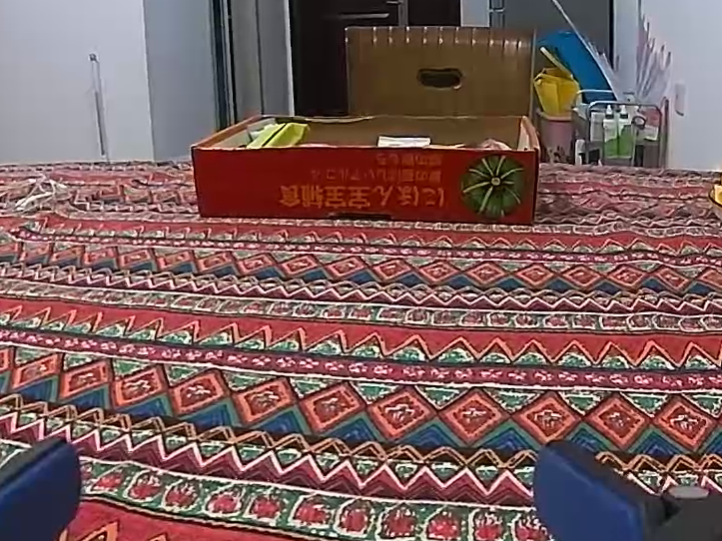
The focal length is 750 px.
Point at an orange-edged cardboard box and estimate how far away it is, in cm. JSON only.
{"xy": [476, 171], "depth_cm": 64.9}
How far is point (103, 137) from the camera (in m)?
3.182
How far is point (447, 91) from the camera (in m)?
1.470
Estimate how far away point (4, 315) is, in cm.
50.1
